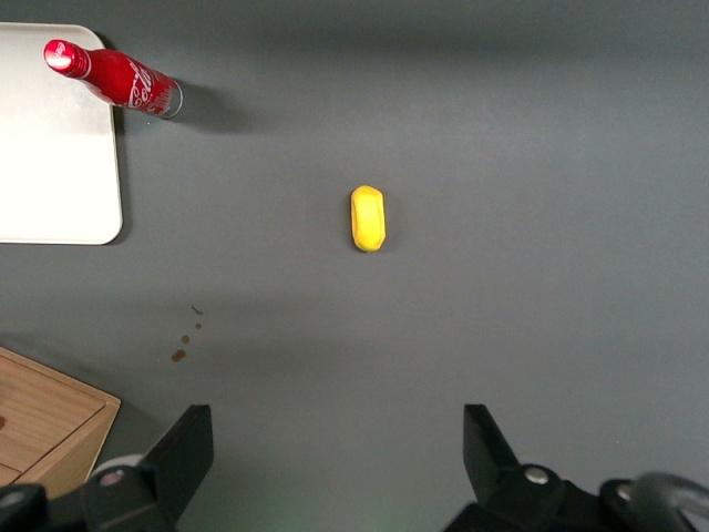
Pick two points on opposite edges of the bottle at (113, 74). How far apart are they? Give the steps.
Physical size ~ 4.9 cm
Edge pixels: (102, 98), (124, 54)
Size in pixels = sqrt((124 - 102)**2 + (98 - 54)**2) = 49 px
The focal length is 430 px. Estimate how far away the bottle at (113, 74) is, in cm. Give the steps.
Depth = focal length * physical size / size in pixels = 430 * 4.9 / 49 = 43.0 cm
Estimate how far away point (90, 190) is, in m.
0.555
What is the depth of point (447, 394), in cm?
62.1
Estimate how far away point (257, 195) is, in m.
0.562
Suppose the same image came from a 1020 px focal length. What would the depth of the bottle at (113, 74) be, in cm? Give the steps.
Depth = focal length * physical size / size in pixels = 1020 * 4.9 / 49 = 102.0 cm
